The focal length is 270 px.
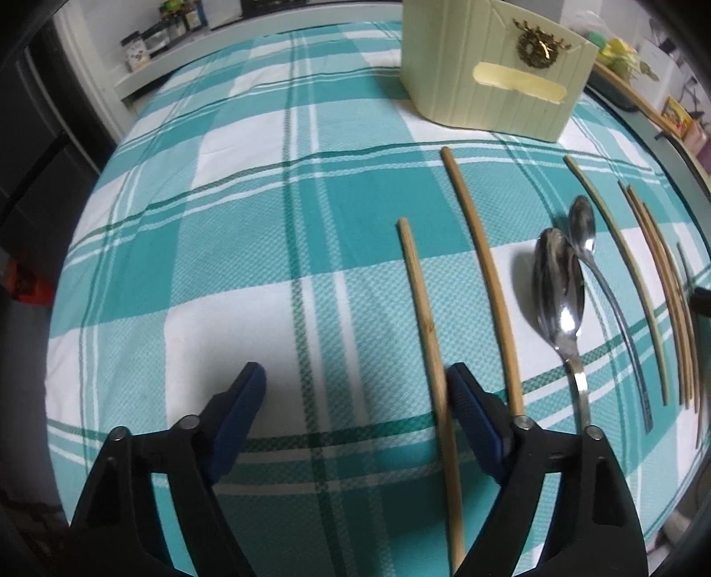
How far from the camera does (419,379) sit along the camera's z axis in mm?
115

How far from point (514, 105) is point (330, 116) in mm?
158

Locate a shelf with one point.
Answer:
(169, 61)

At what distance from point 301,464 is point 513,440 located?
8.6 cm

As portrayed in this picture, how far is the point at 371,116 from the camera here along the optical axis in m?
0.195

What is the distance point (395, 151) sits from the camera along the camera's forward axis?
17.4cm

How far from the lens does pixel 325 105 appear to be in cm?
20.6

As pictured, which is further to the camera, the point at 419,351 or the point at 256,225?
the point at 256,225

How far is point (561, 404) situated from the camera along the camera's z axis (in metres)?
0.103

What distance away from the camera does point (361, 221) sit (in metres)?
0.150

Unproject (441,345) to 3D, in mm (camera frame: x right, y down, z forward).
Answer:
(40, 24, 120)

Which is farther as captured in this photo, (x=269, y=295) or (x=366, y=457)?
(x=269, y=295)

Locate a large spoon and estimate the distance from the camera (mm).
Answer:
(560,292), 106 mm

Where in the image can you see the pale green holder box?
[493, 66]

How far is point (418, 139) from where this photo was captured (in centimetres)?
18.0

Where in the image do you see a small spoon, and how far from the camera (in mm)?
(582, 221), 125 mm

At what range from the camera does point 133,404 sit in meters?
0.111

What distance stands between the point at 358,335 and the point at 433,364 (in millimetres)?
36

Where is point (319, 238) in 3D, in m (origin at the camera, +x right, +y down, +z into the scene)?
(-0.018, -0.030, 0.146)

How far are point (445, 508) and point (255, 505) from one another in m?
0.086

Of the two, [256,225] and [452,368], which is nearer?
[452,368]
